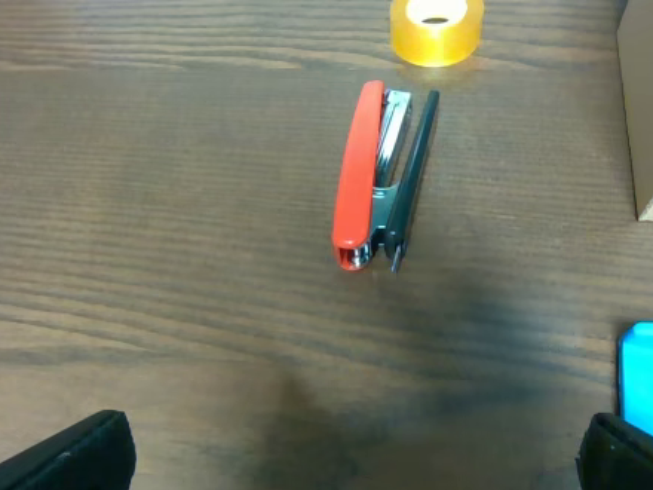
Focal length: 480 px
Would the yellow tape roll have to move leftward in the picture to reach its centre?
yes
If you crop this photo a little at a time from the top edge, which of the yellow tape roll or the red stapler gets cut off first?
the yellow tape roll
